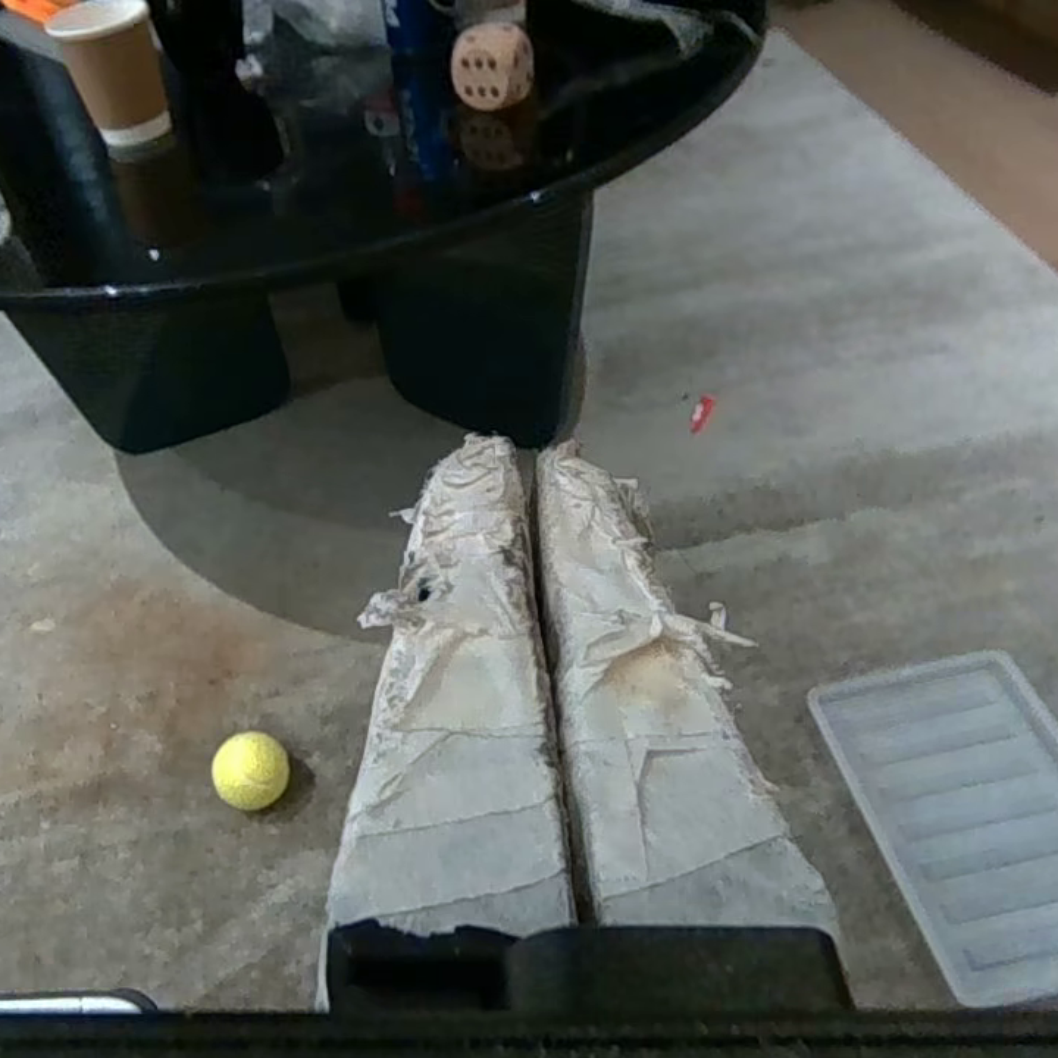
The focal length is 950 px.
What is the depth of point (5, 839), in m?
0.848
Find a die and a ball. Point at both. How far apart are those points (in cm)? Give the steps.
Die: at (492, 66), depth ≈ 72.1 cm
Ball: at (249, 769), depth ≈ 80.2 cm
Difference across the image ≈ 59.2 cm
Depth difference = 80.2 − 72.1 = 8.1 cm
Total distance = √(difference across the image² + depth difference²) = √(59.2² + 8.1²) = 59.8 cm
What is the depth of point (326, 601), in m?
0.990
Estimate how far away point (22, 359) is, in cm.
139.3
